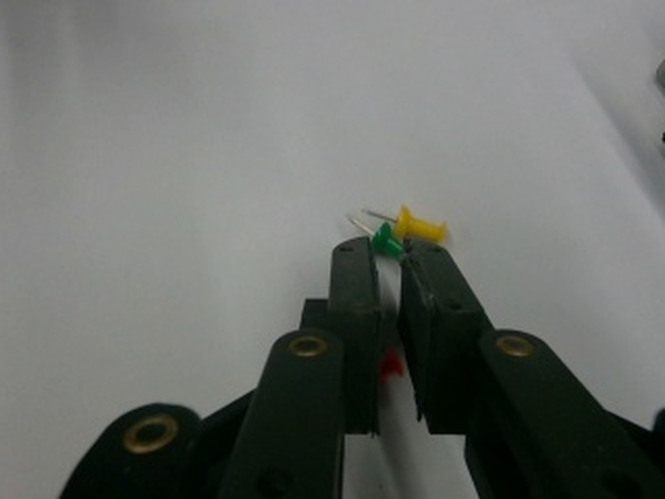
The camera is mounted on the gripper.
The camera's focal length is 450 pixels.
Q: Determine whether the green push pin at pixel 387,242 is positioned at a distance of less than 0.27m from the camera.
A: yep
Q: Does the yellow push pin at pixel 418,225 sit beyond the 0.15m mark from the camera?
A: nope
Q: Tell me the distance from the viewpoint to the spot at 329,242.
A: 0.125m
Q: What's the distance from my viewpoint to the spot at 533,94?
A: 0.140m
